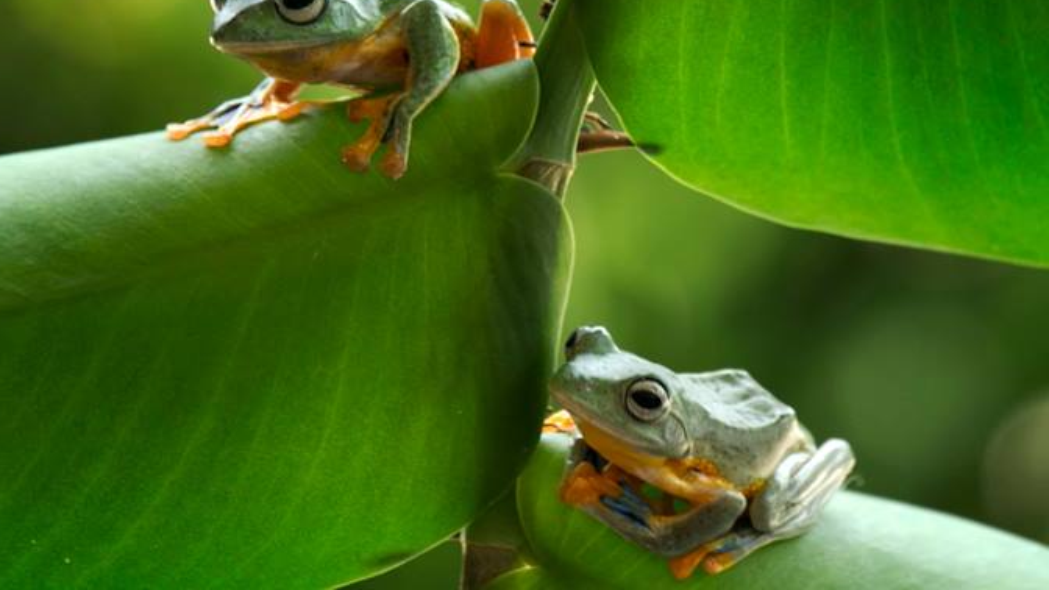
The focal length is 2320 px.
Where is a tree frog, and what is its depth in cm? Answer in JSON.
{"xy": [350, 53], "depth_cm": 38.3}
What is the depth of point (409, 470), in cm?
31.2
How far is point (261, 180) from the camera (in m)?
0.313
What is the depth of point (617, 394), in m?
0.401
